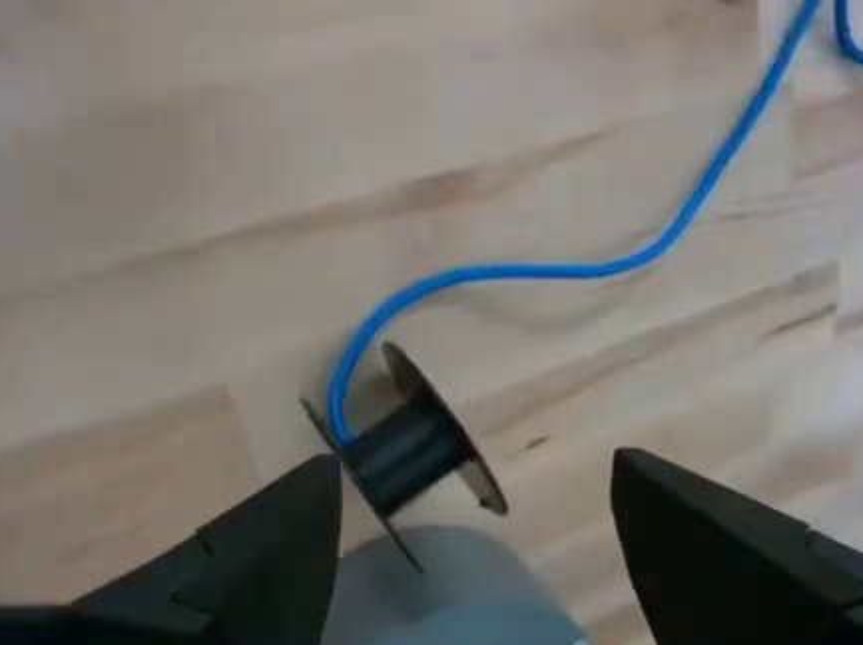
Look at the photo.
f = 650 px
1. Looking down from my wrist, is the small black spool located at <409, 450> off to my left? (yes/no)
Yes.
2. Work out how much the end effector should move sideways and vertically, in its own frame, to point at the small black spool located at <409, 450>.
0.4 inches left, 1.7 inches down.
